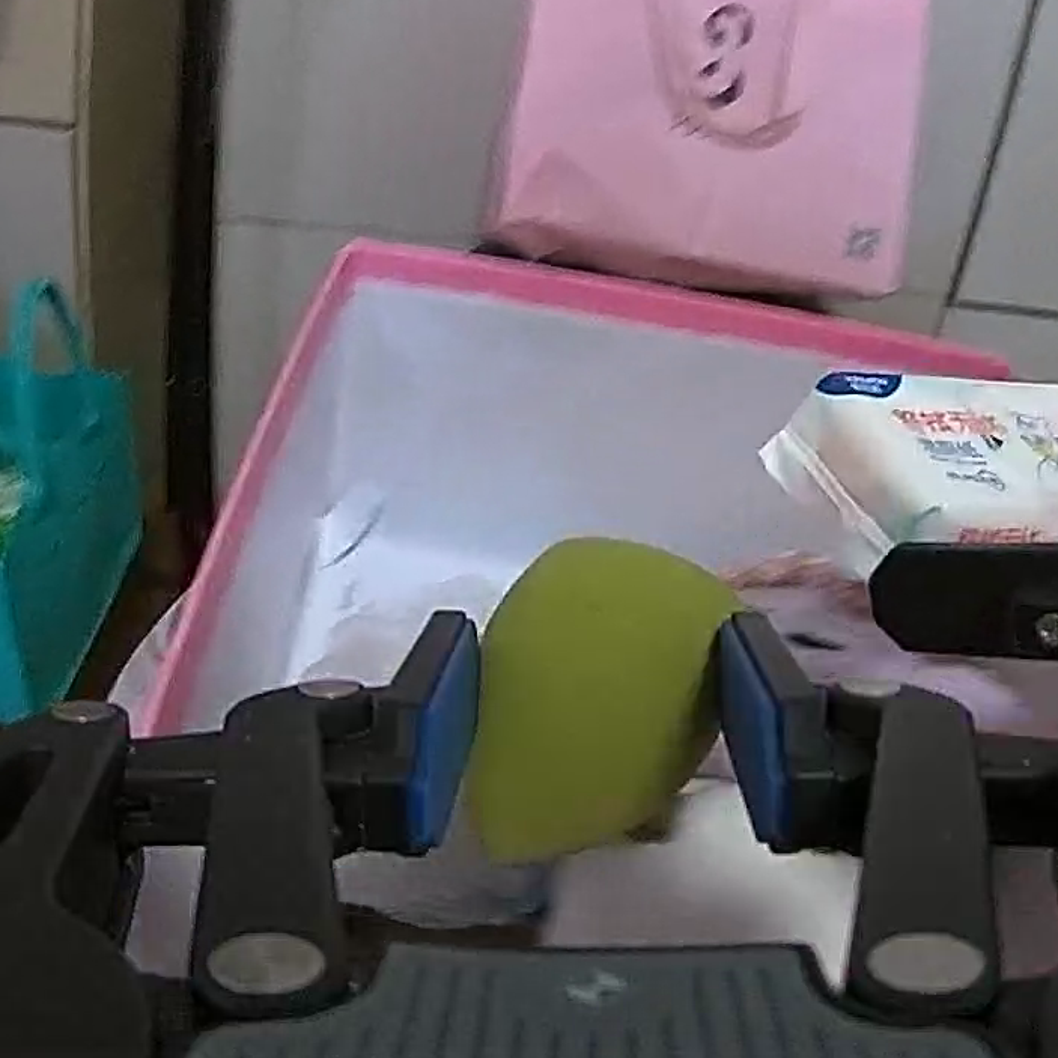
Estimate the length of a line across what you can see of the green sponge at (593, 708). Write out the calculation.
Actual span ≈ 4.7 cm
Opposite edges: (563, 853), (629, 542)
Apparent span = √((629 − 563)² + (853 − 542)²) = 318 px
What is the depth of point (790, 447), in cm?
21.5
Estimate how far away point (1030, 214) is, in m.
1.049
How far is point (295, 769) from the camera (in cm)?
8.9
